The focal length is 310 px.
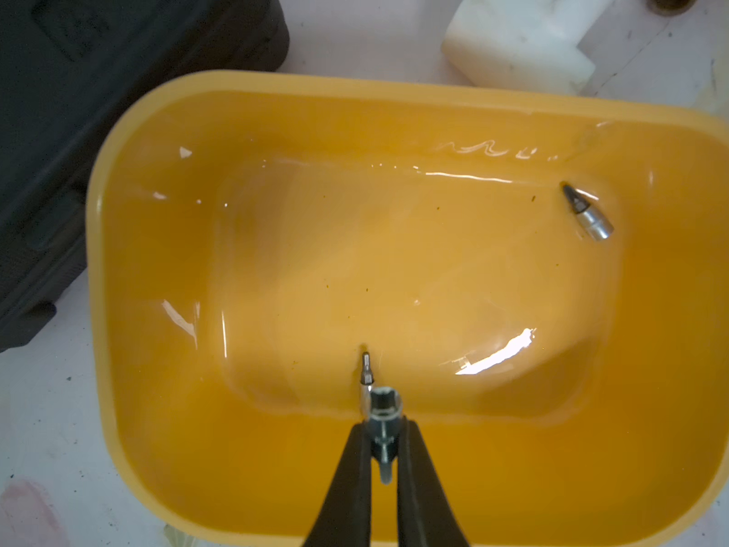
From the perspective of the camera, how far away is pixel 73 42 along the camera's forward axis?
0.10 m

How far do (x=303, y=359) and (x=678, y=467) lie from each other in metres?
0.18

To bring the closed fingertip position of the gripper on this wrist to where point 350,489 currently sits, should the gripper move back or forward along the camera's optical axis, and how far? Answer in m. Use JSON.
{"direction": "back", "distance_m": 0.027}

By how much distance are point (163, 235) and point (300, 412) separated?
113 mm

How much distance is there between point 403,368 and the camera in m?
0.18

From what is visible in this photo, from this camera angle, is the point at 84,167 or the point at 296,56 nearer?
the point at 84,167

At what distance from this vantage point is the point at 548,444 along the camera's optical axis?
16.7cm

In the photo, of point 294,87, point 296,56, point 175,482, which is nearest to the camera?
point 294,87

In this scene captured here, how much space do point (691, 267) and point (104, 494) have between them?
0.34 metres

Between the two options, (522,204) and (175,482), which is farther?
(522,204)

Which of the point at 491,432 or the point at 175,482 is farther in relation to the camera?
the point at 491,432

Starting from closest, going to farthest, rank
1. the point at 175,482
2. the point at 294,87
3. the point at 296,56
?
1. the point at 294,87
2. the point at 175,482
3. the point at 296,56

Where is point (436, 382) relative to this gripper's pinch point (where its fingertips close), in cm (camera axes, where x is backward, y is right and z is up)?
(-8.4, 3.7, -1.1)

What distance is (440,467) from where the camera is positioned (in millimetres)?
155

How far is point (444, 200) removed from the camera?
163 mm

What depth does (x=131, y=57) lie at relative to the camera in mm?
103

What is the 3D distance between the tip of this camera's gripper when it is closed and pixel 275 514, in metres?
0.07

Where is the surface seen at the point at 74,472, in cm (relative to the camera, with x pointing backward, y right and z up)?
(-20.2, -17.7, -11.4)

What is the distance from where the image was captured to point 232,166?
0.16 metres

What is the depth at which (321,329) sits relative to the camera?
177 mm

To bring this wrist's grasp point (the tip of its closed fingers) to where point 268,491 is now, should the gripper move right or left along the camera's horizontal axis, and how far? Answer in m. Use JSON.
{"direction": "left", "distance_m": 0.048}

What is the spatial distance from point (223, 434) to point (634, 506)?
0.630 feet

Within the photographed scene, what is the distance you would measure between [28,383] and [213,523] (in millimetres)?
156

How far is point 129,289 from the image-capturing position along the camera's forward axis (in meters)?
0.12

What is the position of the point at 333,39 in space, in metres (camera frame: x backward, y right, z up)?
(-0.155, -0.015, 0.112)

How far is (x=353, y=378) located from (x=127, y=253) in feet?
0.40

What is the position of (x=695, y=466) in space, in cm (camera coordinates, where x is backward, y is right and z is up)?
(-11.9, 13.6, -7.4)
